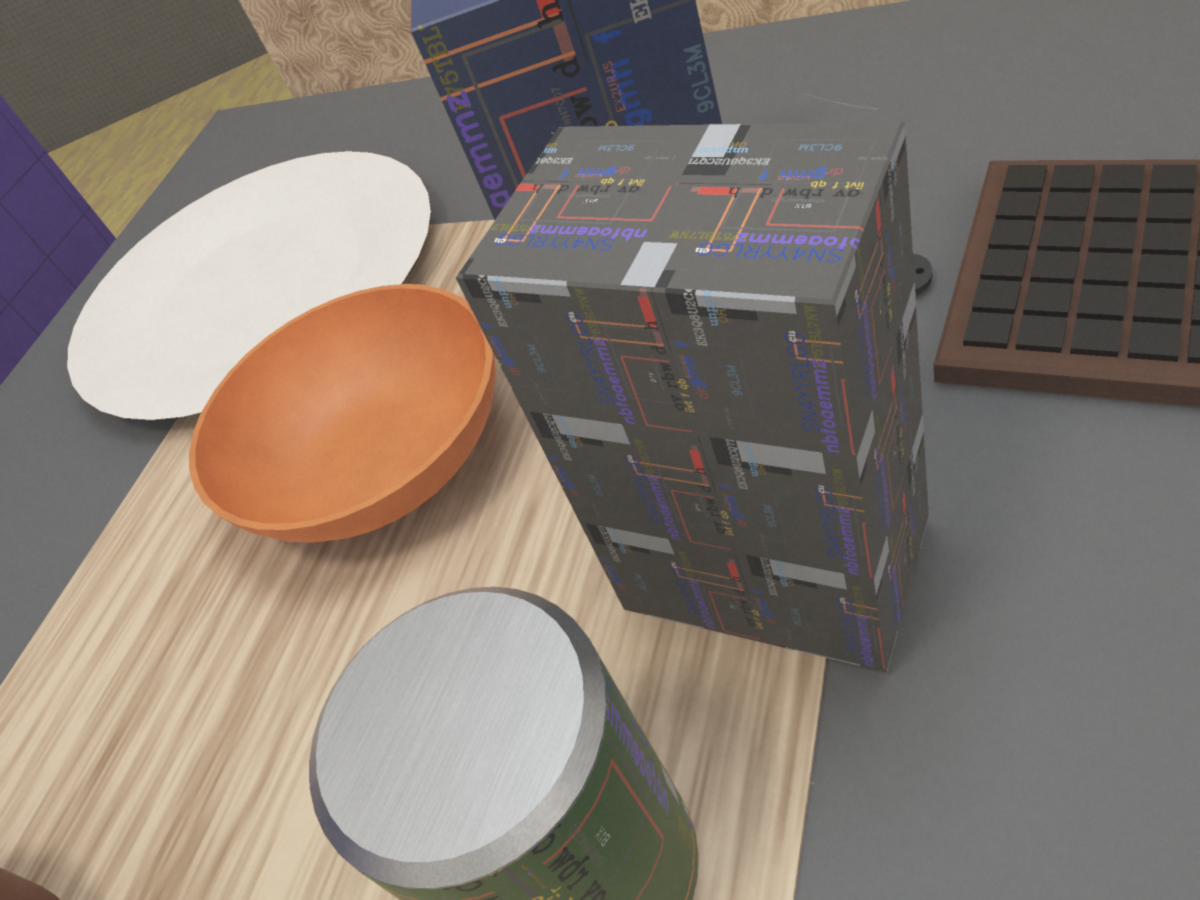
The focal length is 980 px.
Along the camera's viewing axis, the box at [724, 369] is 232 millimetres out.
Out of the plate at [241, 277] and the can at [495, 762], closest to the camera is the can.
The bowl at [346, 415] and the spot at pixel [462, 142] differ in depth, and the closer of them is the spot at pixel [462, 142].
Comparing the spot at pixel [556, 179] and the spot at pixel [600, 25], the more distant object is the spot at pixel [600, 25].
